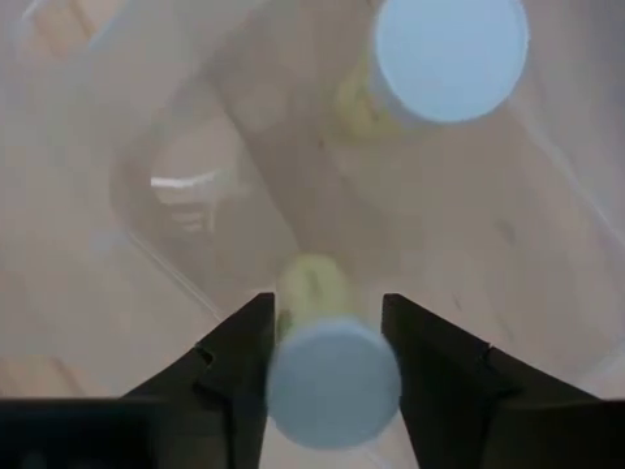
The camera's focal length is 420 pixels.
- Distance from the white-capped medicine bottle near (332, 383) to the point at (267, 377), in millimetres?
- The distance is about 14 mm.
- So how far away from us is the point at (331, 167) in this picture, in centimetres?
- Approximately 14.2 cm.
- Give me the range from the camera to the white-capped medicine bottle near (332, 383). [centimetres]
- 8.8 cm from the camera.
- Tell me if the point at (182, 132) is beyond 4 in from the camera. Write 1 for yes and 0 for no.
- 1
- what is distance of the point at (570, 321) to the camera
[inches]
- The point at (570, 321) sits about 6.3 in away.
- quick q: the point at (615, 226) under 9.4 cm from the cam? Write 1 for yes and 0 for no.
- 0
